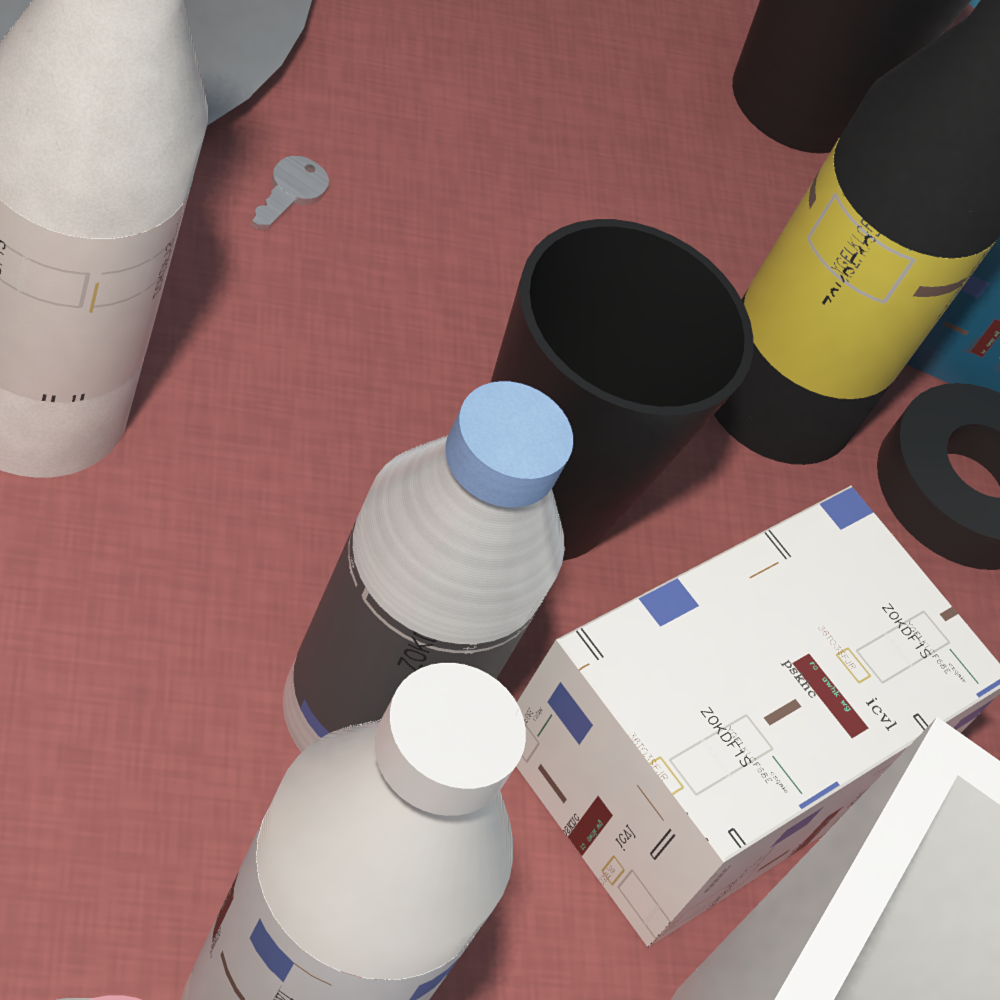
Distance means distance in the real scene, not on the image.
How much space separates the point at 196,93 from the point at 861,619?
0.253 m

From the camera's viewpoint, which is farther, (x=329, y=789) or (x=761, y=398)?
(x=761, y=398)

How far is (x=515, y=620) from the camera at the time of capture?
57.3cm

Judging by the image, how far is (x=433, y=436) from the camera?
72.4 cm

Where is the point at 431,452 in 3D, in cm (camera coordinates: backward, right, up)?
(-56.0, -1.8, 1.2)

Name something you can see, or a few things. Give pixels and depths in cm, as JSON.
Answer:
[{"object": "bottle", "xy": [437, 562], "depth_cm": 55.5}, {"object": "cup", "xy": [629, 347], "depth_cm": 69.9}]

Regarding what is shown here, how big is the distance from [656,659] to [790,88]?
303mm

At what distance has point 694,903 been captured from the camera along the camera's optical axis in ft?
2.045

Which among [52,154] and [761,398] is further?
[761,398]

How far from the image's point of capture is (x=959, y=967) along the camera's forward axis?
0.540 meters

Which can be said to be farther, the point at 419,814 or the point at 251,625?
the point at 251,625

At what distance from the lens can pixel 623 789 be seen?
61.8cm

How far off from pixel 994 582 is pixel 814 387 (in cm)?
10.1

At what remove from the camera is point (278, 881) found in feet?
1.603

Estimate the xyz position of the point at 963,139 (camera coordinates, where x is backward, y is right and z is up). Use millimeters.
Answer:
(-645, 139, 108)

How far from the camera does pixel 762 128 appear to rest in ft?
2.816

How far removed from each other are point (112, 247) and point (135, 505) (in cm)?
11.4

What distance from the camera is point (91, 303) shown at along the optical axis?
602mm
